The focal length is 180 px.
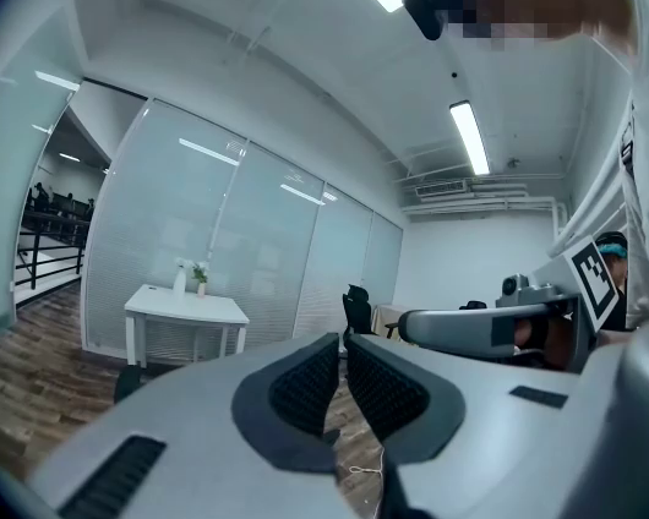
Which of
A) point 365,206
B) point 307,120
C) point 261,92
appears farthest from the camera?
point 365,206

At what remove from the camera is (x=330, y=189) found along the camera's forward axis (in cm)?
222.8

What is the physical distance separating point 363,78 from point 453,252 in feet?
9.484

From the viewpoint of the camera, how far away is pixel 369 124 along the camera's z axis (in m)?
2.118

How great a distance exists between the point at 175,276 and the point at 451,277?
141.41 inches

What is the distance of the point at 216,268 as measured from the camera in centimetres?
155.1

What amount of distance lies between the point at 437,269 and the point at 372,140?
8.073 ft

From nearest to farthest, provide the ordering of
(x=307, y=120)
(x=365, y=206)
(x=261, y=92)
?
(x=261, y=92) < (x=307, y=120) < (x=365, y=206)

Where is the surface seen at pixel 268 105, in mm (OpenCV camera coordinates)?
(-647, -1659, 1618)

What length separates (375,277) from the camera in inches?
114.80

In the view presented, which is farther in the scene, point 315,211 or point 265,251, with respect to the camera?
point 315,211

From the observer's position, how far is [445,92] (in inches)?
50.81

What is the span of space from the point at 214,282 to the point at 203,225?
0.501 metres

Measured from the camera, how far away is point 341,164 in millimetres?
2304

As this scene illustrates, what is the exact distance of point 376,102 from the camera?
5.702 ft

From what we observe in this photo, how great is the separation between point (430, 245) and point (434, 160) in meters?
1.482

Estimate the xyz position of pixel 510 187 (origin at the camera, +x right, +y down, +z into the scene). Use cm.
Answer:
(266.7, -101.9, 179.5)

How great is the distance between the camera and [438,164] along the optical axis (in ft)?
8.094

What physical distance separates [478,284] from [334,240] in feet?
7.709

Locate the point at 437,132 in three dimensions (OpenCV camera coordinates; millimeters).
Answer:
(1487, -1699, 1875)

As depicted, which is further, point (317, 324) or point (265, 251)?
point (317, 324)

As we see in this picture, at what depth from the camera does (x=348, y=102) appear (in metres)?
1.836

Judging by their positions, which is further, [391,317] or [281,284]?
[391,317]
